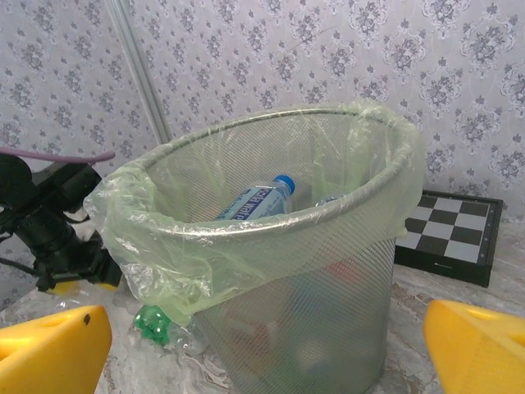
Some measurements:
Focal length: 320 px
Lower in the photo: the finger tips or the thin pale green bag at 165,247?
the finger tips

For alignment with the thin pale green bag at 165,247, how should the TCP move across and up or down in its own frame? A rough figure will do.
7 cm to the left, then 5 cm down

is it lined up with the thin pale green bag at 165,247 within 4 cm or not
no

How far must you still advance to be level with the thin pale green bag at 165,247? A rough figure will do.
approximately 11 cm

